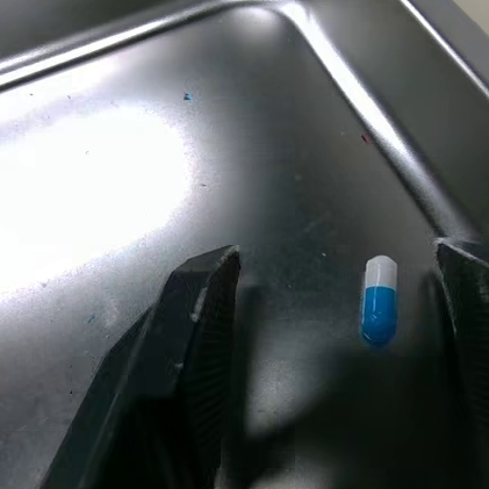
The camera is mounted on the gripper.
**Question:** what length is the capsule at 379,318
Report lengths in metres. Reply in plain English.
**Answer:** The maximum extent of the capsule at 379,318 is roughly 0.021 m.

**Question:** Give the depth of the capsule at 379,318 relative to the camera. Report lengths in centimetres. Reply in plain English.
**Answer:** In this image, the depth of the capsule at 379,318 is roughly 9.9 cm.

